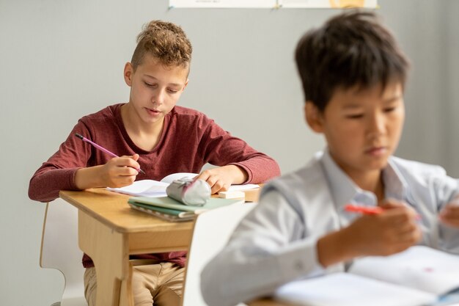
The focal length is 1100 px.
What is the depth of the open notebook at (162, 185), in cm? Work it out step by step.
Edges: (123, 193), (258, 185)
Physical span ≈ 28.2 cm
Span in the image = √((258 − 123)² + (193 − 185)²) = 135 px
Distance from the camera = focal length × physical span ÷ span in the image = 1100 × 28.2 ÷ 135 = 229.8 cm
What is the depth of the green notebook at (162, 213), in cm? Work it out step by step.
Edges: (129, 206), (194, 218)
Physical span ≈ 12.0 cm
Span in the image = √((194 − 129)² + (218 − 206)²) = 66 px
Distance from the camera = focal length × physical span ÷ span in the image = 1100 × 12.0 ÷ 66 = 200.0 cm
